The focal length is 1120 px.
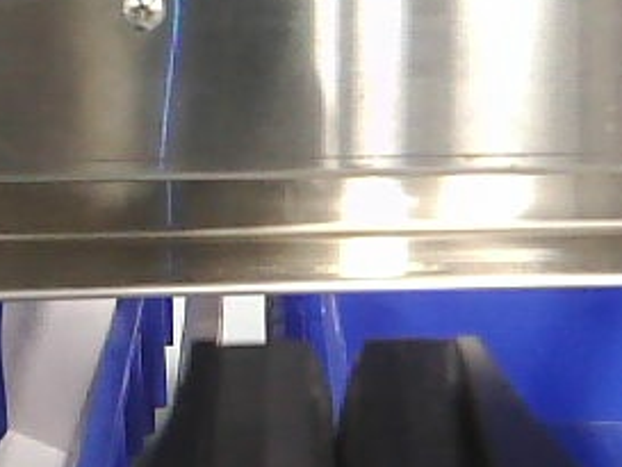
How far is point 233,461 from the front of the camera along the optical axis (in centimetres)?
9.6

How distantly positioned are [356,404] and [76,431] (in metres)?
0.89

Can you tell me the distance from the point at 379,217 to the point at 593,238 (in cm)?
5.4

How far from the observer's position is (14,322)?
3.092 feet

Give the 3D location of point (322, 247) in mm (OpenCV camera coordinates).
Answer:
(3, 3, 273)

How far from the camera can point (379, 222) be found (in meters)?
0.27

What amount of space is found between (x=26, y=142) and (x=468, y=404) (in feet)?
0.57

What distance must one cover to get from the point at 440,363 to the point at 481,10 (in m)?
0.16

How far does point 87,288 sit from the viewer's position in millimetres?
273

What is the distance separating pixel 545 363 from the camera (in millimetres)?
949

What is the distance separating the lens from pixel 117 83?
0.813 ft

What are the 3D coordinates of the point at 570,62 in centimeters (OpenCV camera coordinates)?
(6.0, -4.0, 25.8)

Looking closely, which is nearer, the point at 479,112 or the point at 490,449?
the point at 490,449

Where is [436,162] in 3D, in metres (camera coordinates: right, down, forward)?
(0.030, -0.017, 0.267)

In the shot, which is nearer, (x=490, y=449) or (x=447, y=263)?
(x=490, y=449)

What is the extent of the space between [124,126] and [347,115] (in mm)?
51

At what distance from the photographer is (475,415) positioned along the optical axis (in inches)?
3.97

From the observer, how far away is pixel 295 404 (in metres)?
0.10

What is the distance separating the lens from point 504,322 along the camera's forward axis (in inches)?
36.58

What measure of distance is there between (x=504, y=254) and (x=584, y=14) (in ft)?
0.20
